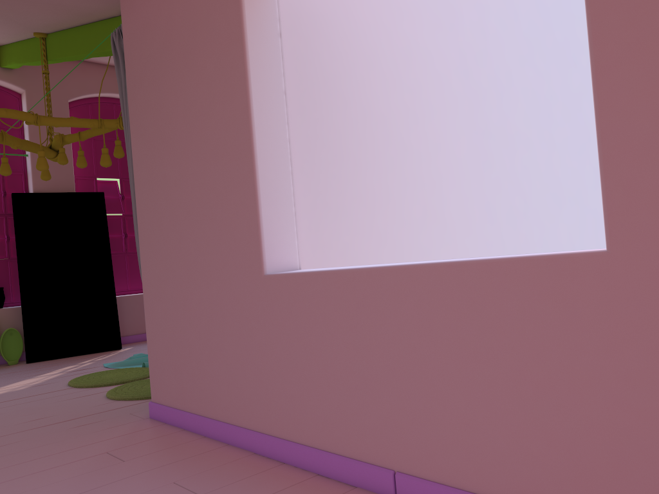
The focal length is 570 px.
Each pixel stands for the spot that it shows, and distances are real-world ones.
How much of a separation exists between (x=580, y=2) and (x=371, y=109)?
363 centimetres

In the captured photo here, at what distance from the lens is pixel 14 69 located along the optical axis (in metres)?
7.58

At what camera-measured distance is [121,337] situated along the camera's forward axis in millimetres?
8296

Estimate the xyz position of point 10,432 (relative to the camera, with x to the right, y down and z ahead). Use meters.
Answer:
(-2.13, 1.19, 3.81)

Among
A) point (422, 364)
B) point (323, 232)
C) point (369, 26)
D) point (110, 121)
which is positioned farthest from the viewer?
point (110, 121)

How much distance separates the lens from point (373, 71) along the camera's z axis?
3632mm

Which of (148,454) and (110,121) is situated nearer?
(148,454)

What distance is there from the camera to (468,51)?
439cm

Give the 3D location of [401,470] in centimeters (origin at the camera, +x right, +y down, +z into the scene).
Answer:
(29, 86, 225)

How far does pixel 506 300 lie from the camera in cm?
187

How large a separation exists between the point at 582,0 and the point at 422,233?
3.76m

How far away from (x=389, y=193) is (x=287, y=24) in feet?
3.89

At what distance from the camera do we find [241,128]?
2.94 metres

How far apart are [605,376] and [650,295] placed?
27cm

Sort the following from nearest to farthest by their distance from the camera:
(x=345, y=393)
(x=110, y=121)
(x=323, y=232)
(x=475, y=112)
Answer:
(x=345, y=393) < (x=323, y=232) < (x=475, y=112) < (x=110, y=121)

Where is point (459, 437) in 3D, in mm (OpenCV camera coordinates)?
(465, 656, 2038)

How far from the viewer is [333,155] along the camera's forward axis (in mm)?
3342

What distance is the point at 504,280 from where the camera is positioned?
6.16ft

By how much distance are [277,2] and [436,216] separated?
176 centimetres

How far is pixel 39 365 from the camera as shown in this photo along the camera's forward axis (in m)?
6.86

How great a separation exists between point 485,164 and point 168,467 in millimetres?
3119

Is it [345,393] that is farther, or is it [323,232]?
[323,232]

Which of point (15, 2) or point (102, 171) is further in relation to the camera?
point (102, 171)
